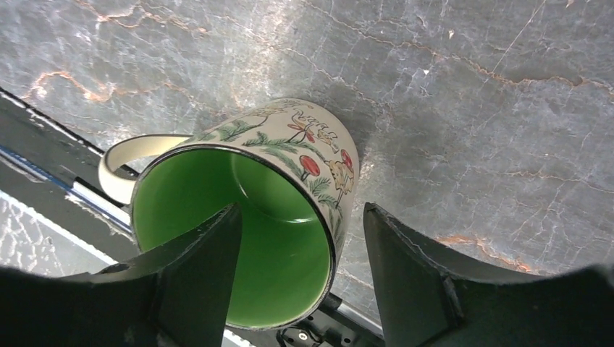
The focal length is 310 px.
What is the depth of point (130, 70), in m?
0.24
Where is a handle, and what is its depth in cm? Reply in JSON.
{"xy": [143, 146], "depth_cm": 20.1}
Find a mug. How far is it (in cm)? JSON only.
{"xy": [271, 162], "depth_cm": 12.1}
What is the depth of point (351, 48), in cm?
19.8
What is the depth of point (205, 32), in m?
0.22
